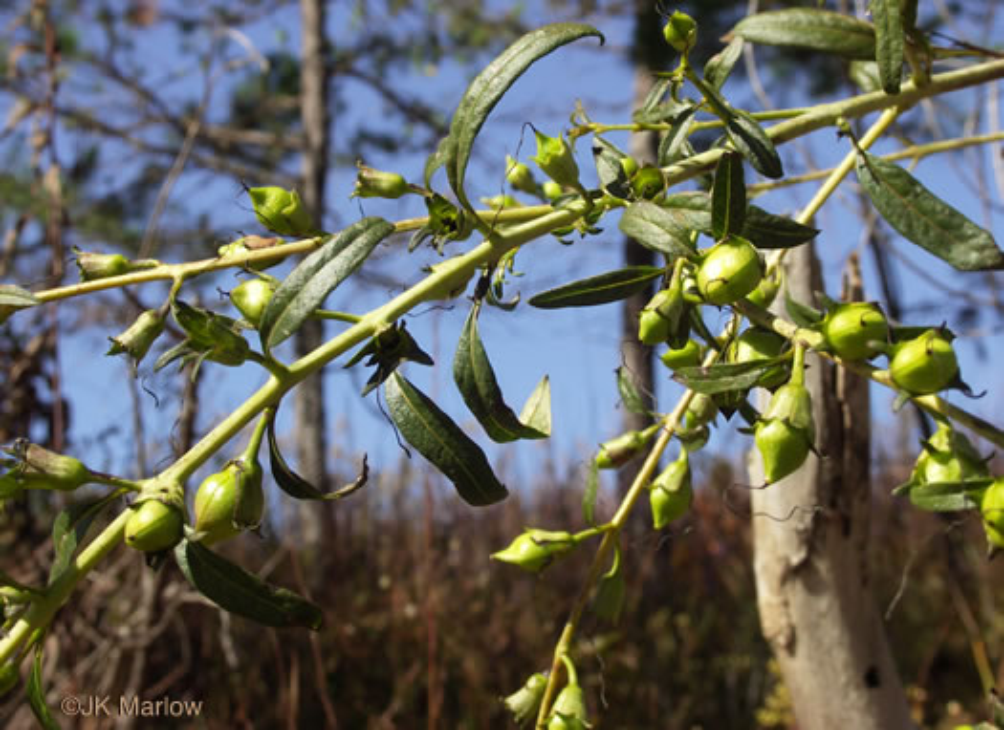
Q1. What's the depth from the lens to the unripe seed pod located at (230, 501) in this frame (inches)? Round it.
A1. 7 in

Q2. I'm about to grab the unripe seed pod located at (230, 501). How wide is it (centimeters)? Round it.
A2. 1 cm

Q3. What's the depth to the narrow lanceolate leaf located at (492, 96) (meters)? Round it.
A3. 0.19 m

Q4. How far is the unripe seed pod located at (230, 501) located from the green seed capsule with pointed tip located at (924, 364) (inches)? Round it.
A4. 3 in

